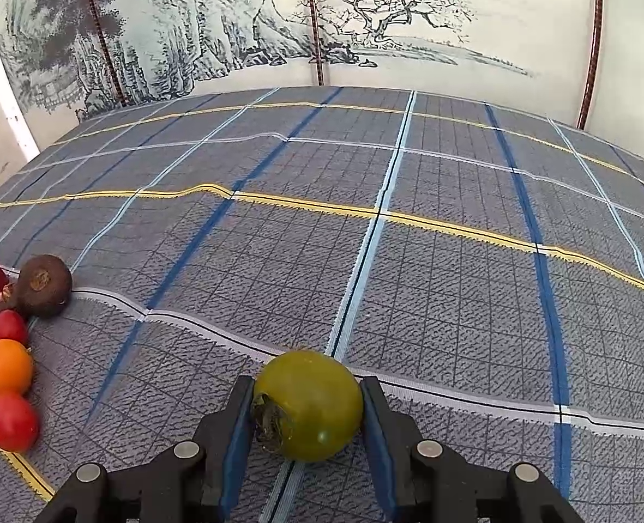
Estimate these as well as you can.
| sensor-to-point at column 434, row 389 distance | 12 cm |
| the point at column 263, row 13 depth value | 49 cm |
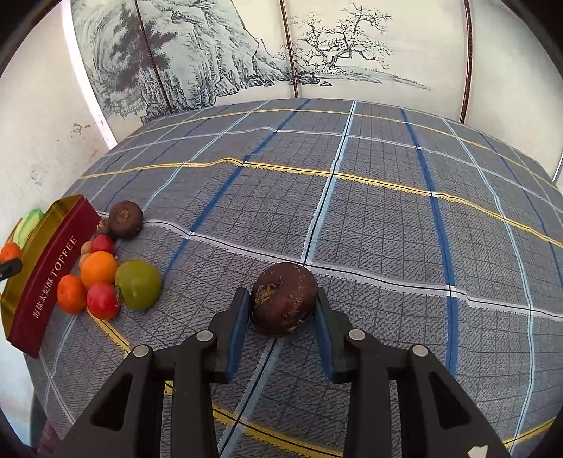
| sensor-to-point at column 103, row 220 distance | 19 cm |
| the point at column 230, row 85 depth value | 55 cm |
